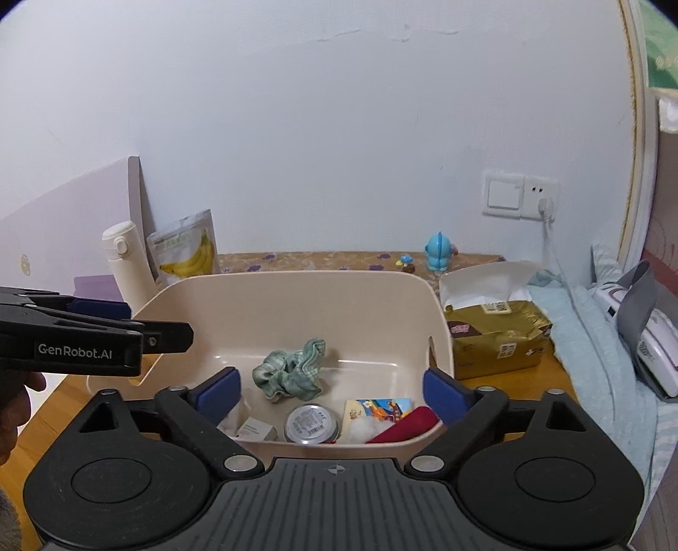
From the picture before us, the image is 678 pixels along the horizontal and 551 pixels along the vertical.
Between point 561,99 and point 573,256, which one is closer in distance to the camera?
point 561,99

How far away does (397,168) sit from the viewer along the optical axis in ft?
1.871

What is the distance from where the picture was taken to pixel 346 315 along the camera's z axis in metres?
0.349

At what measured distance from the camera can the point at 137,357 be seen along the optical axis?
127 mm

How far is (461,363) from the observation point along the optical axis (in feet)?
1.042

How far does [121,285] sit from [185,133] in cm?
38.3

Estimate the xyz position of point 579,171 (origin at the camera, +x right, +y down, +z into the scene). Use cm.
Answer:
(51.4, -26.9, 48.4)

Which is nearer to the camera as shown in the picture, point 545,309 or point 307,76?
point 545,309

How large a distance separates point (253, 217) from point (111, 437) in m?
0.667

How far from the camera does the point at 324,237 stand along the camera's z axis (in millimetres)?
674

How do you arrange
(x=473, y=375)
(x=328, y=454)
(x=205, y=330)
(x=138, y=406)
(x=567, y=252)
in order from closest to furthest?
1. (x=138, y=406)
2. (x=328, y=454)
3. (x=473, y=375)
4. (x=205, y=330)
5. (x=567, y=252)

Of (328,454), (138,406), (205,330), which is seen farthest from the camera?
(205,330)

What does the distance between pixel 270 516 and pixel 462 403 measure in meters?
0.080

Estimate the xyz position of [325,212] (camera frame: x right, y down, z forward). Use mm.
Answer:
(-23, -178, 643)

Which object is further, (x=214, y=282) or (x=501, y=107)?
(x=501, y=107)

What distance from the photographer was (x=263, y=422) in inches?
12.17

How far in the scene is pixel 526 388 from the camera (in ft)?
1.015

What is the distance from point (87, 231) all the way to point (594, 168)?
127.9cm

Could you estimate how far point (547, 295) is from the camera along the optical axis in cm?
44.6

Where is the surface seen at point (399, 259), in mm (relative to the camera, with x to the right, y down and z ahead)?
(127, -78, 624)

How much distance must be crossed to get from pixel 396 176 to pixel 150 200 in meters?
0.608

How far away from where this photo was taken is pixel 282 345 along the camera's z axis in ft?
1.254

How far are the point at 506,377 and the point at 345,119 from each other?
516mm
